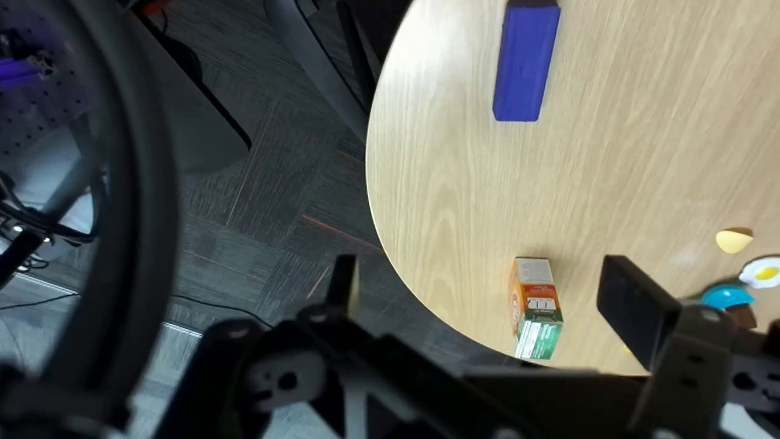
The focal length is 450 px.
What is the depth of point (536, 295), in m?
0.621
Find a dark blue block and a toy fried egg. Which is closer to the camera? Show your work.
Dark blue block: at (525, 67), depth ~ 47.9 cm
Toy fried egg: at (762, 273), depth ~ 67.3 cm
Depths: 47.9 < 67.3
Closer to the camera: dark blue block
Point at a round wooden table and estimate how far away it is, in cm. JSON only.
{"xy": [439, 183], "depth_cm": 60.7}
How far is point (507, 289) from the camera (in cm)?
73.1
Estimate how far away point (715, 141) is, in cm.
54.7
